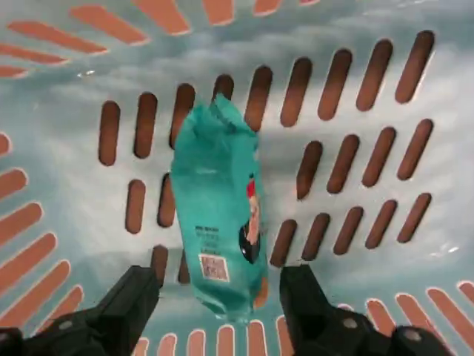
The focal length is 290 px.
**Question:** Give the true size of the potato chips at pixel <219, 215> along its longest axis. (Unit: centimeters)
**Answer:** 11.3

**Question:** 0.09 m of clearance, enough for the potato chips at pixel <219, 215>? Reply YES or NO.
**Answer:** YES.

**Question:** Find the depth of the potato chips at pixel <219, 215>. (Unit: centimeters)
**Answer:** 13.4

